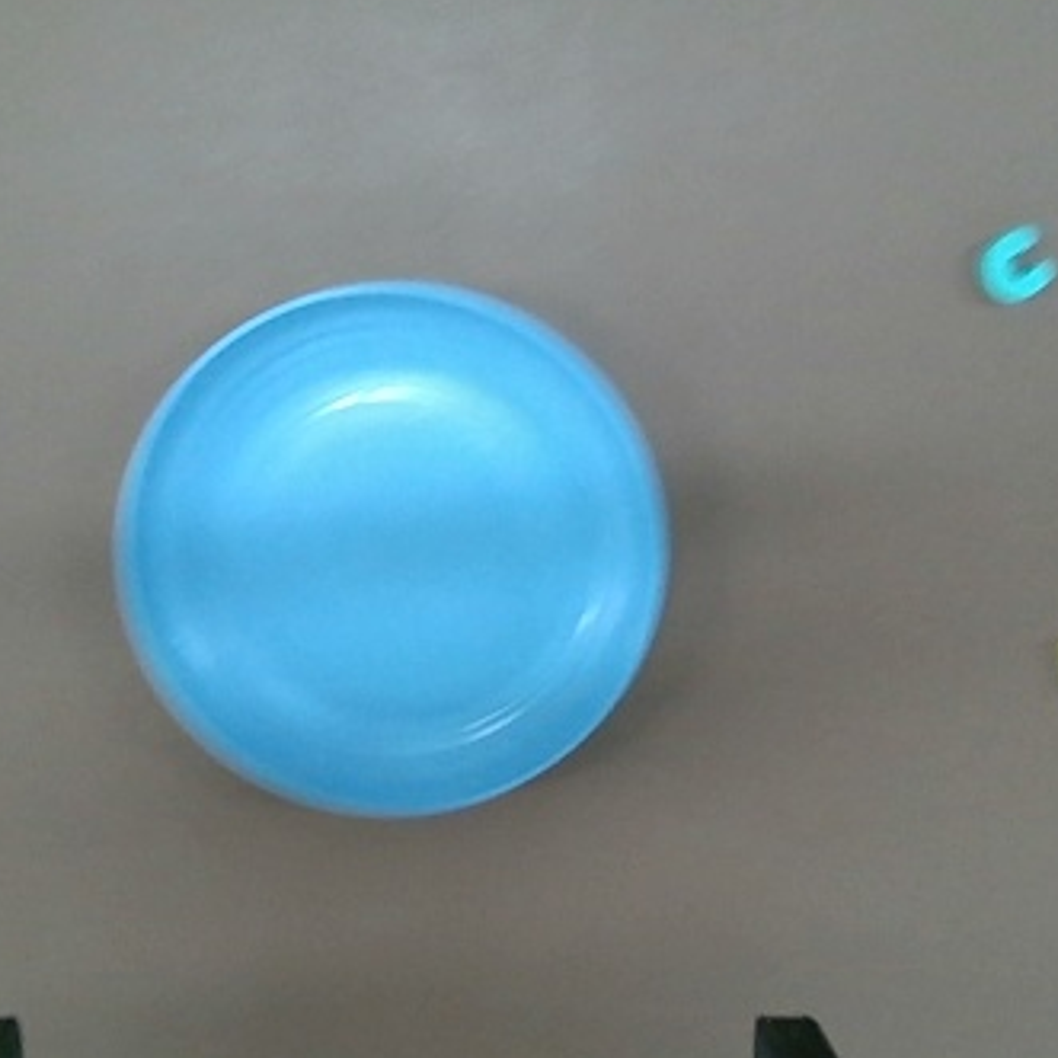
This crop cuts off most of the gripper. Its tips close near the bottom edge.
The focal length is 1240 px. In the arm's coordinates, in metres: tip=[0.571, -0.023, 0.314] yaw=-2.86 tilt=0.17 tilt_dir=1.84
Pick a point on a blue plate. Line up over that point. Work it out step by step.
Blue plate: at (391, 522)
Spot straight below the gripper: (443, 531)
Gap right in the picture ≈ -0.019 m
Gap up in the picture ≈ 0.003 m
Picture right, in the arm's axes = (cos(yaw), sin(yaw)) = (cos(-2.86), sin(-2.86)) = (-0.961, -0.278)
Picture up, in the arm's axes = (-sin(yaw), cos(yaw)) = (0.278, -0.961)
Move = gap right × picture right + gap up × picture up = -0.019 × (-0.961, -0.278) + 0.003 × (0.278, -0.961) = (0.019, 0.002) m
Target = tip + move = (0.571, -0.023) + (0.019, 0.002) = (0.590, -0.021) m
Distance to move = √(0.019² + 0.002²) = 0.019 m
Lined up before moving (within 0.02 m)? 0.019 < 0.02, so yes
